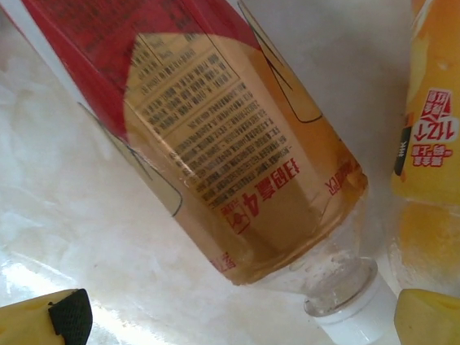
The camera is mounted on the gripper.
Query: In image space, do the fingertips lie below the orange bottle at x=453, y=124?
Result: yes
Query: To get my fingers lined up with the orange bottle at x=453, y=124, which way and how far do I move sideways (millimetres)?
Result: right: 67
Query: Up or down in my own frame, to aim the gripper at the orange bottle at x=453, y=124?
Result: up
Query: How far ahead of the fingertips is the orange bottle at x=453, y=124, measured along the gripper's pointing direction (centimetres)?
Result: 3.0
